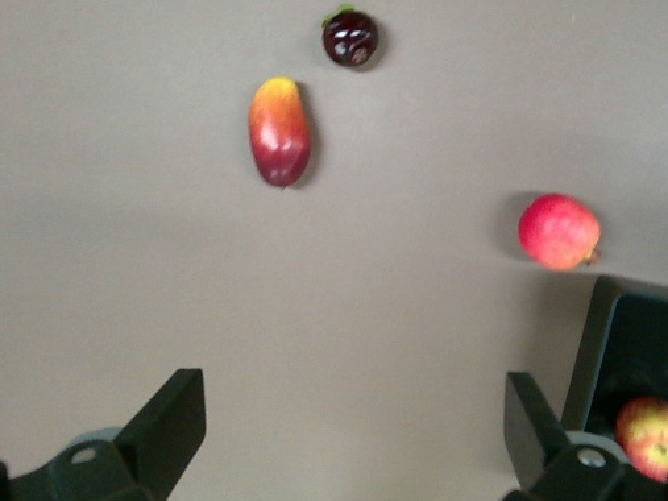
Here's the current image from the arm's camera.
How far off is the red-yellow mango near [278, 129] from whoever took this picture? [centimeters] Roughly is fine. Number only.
55

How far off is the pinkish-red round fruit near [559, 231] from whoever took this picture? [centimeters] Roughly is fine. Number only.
49

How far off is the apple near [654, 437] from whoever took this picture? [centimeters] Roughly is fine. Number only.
50

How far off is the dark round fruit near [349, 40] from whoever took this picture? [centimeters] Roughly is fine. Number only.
53

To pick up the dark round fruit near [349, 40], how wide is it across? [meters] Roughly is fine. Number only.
0.06

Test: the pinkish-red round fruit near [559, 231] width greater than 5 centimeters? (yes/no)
yes

